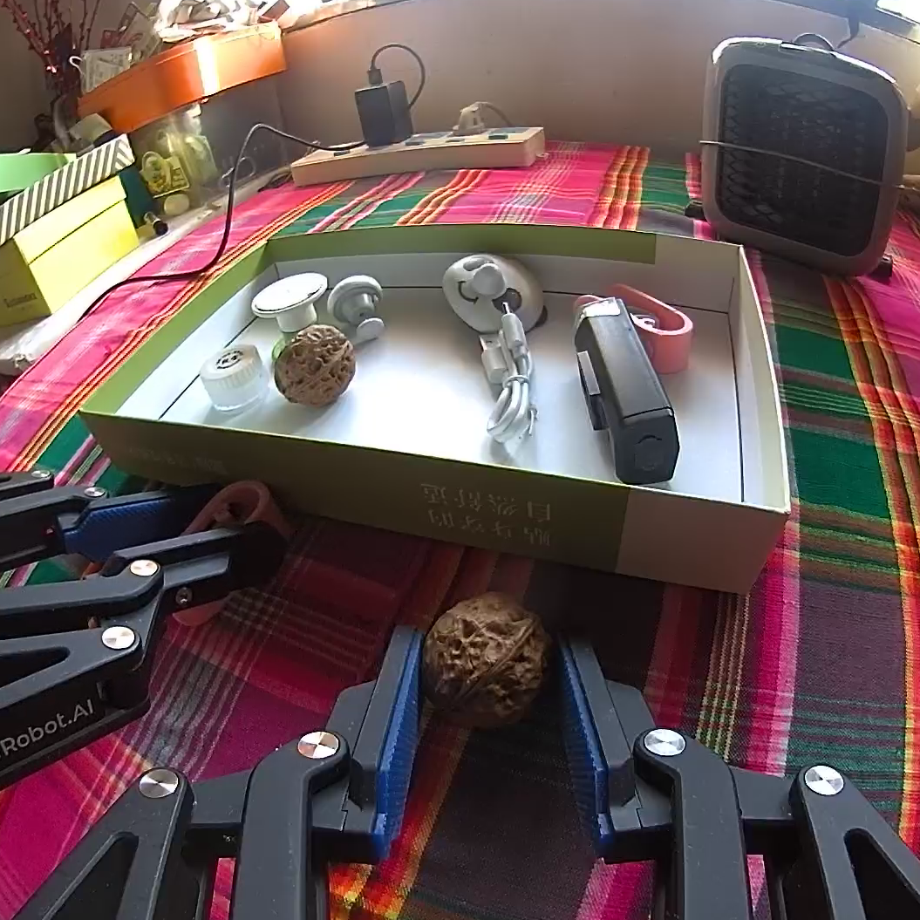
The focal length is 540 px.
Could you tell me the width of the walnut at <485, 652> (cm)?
2.6 cm
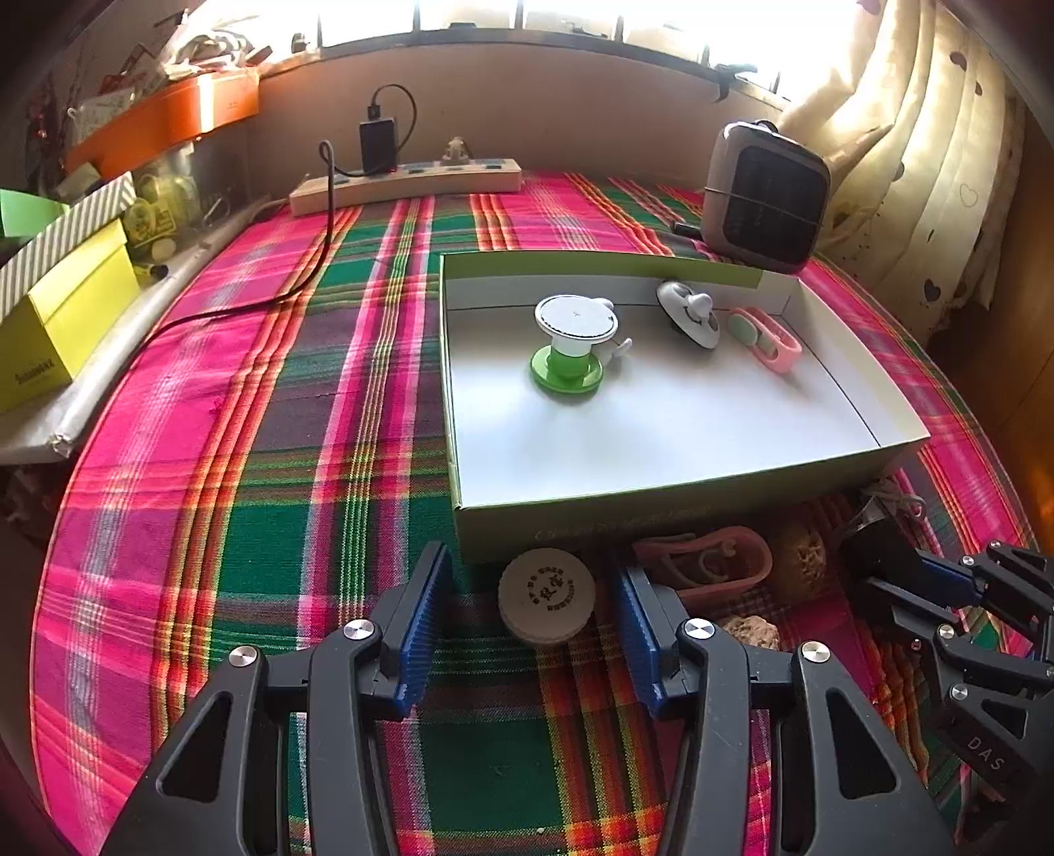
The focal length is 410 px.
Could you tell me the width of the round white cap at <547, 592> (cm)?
2.6 cm
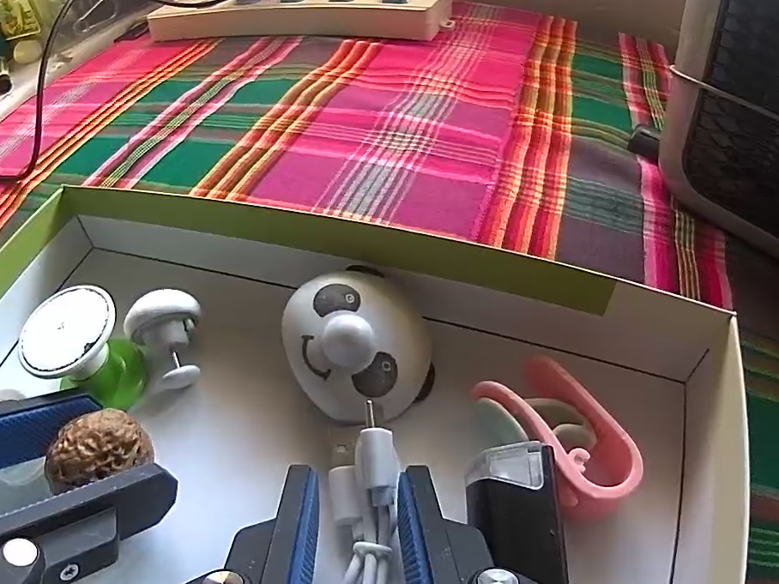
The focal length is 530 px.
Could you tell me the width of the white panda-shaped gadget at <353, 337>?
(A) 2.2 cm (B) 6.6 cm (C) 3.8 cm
(C)
